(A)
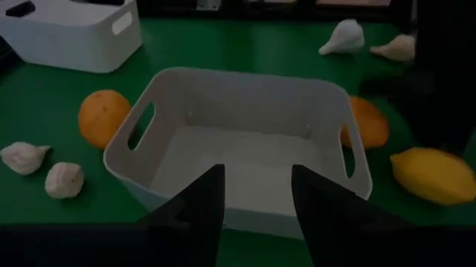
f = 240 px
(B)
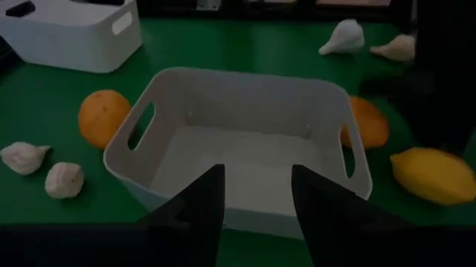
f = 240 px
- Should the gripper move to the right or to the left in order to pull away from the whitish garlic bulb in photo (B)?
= right
